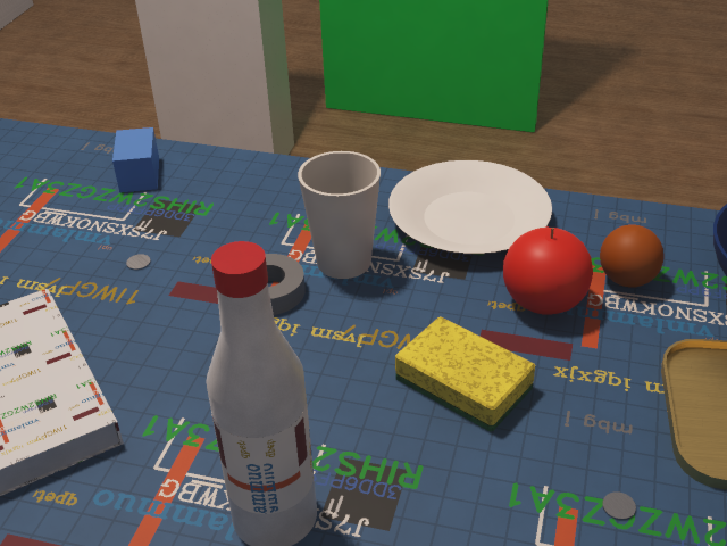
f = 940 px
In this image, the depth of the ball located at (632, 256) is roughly 81.7 cm.
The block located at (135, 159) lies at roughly 97.7 cm from the camera.
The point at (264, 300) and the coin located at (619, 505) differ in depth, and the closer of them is the point at (264, 300).
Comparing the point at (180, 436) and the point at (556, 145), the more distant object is the point at (556, 145).
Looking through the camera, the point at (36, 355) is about 77.1 cm away.
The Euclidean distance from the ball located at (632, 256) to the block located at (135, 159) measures 50.7 cm.
